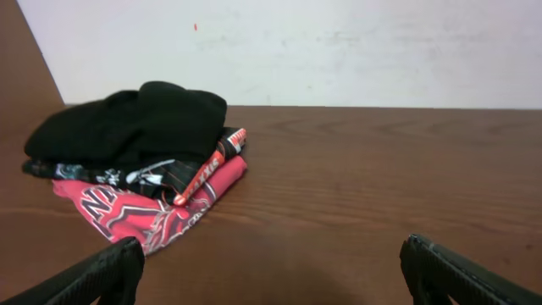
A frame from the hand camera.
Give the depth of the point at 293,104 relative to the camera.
24.2 in or so.
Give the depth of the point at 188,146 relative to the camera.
12.3 in or so.
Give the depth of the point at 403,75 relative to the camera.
22.1 in or so.
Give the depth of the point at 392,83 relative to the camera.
22.5 in or so.
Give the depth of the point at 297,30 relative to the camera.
21.0 in or so.
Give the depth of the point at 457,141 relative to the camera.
18.6 in or so.
